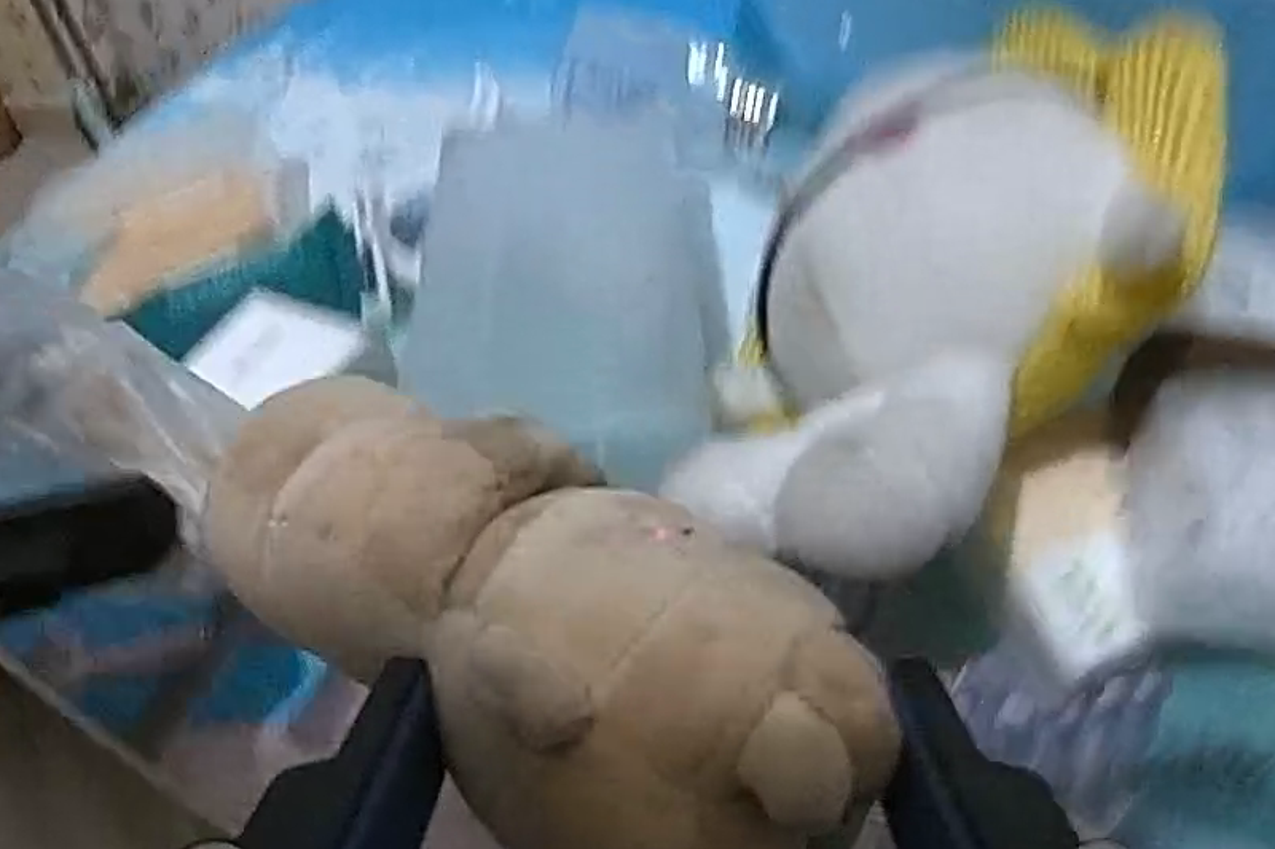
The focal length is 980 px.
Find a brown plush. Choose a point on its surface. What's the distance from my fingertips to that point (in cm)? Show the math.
Where the fingertips would meet: pixel (668, 690), depth ≈ 12.9 cm
Brown plush: pixel (657, 709), depth ≈ 9.7 cm
Ahead = object depth − fingertip depth = 9.7 − 12.9 = -3.2 cm
Right of the fingertips ≈ -0.1 cm
Down from the fingertips ≈ -0.7 cm
Straight-line distance = √(ahead² + right² + down²) = √((-3.2)² + (-0.1)² + (-0.7)²) = 3.3 cm
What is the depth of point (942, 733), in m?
0.10
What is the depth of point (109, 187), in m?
0.35
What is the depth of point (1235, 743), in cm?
15.0
